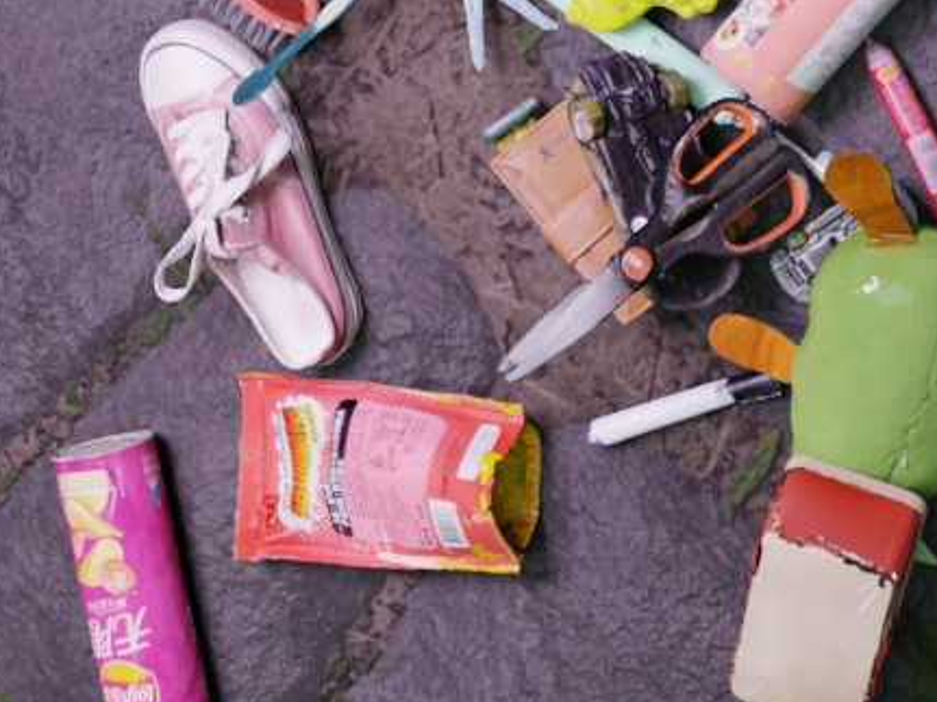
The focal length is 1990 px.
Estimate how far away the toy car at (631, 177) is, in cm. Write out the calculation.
Edges: (605, 49), (715, 303)
True size across the line of sight ≈ 16.1 cm
Apparent size = √((715 - 605)² + (303 - 49)²) = 277 px
Distance = focal length × true size / apparent size = 1990 × 16.1 / 277 = 115.7 cm
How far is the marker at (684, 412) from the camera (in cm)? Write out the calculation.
Edges: (586, 435), (777, 379)
True size across the line of sight ≈ 12.2 cm
Apparent size = √((777 - 586)² + (435 - 379)²) = 199 px
Distance = focal length × true size / apparent size = 1990 × 12.2 / 199 = 122.0 cm
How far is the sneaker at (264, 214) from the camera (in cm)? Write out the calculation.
Edges: (170, 23), (291, 371)
True size across the line of sight ≈ 23.3 cm
Apparent size = √((291 - 170)² + (371 - 23)²) = 368 px
Distance = focal length × true size / apparent size = 1990 × 23.3 / 368 = 126.0 cm
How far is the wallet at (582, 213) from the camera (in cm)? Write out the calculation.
Edges: (519, 123), (641, 321)
True size across the line of sight ≈ 14.0 cm
Apparent size = √((641 - 519)² + (321 - 123)²) = 233 px
Distance = focal length × true size / apparent size = 1990 × 14.0 / 233 = 119.6 cm
